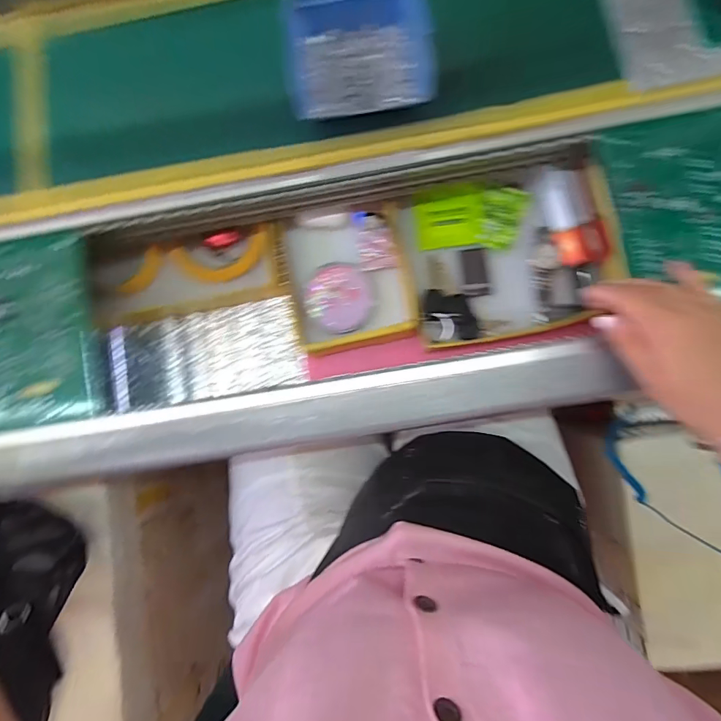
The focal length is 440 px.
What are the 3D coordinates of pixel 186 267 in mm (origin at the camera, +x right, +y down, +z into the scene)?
(-188, -100, 468)

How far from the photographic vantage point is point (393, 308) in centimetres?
44.7

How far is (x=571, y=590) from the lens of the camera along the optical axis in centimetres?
33.8

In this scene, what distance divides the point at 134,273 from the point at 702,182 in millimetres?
526

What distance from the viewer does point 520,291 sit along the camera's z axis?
1.440ft

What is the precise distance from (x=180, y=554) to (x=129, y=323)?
50.0 cm

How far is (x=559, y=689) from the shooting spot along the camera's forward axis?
0.226m

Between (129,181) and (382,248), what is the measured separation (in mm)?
239

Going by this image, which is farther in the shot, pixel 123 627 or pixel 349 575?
pixel 123 627

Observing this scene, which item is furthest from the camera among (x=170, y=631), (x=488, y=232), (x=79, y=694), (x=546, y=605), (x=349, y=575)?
(x=170, y=631)

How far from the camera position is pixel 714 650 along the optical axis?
1.612ft

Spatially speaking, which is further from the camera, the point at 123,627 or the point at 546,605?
the point at 123,627

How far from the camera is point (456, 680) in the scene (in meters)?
0.237

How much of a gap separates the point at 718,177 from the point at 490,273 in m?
0.191

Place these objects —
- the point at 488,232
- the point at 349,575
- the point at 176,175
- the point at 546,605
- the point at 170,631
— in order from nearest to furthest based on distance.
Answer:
the point at 546,605 → the point at 349,575 → the point at 176,175 → the point at 488,232 → the point at 170,631

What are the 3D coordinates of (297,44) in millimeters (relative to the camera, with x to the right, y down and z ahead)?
(-52, -257, 360)

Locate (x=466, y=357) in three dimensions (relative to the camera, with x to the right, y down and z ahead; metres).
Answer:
(0.086, -0.003, 0.359)

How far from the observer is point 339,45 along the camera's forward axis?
1.197 feet

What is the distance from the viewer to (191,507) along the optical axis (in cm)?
81.4

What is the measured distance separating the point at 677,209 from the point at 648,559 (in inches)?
16.62

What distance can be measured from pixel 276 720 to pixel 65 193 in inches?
17.09

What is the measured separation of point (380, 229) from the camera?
1.478ft
